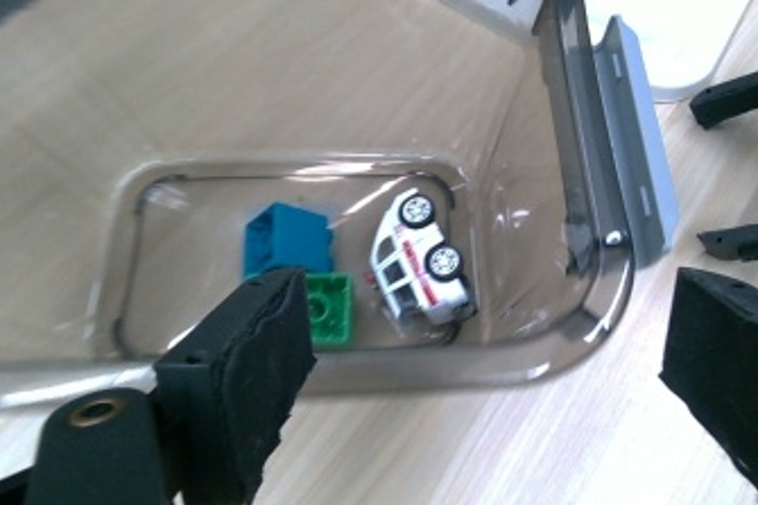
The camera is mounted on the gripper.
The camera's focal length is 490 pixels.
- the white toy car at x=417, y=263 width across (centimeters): 3.7
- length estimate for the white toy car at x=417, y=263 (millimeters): 58
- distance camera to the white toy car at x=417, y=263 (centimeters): 21.6
